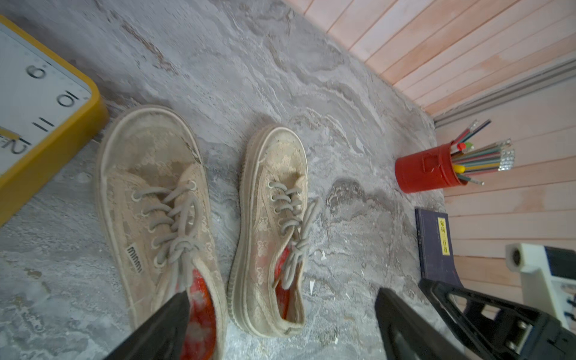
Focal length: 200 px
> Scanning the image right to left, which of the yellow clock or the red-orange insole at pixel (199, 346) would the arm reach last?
the yellow clock
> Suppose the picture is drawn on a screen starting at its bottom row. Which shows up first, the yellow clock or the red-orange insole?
the red-orange insole
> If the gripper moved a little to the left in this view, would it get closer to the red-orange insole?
yes
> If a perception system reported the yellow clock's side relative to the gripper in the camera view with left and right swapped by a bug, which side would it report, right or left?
right
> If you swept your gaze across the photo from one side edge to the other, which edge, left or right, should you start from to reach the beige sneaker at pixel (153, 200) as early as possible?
left
